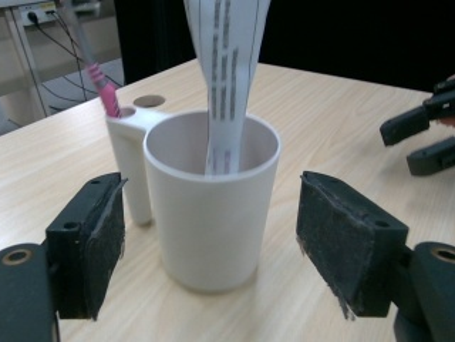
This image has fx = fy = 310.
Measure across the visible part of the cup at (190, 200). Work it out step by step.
Real span: about 11.2 cm
Endpoints: (187, 286), (195, 111)
Span in the image = sqrt((195 - 187)^2 + (286 - 111)^2) = 175 px
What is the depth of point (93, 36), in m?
1.552
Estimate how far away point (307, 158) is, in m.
0.323
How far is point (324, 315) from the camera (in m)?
0.185
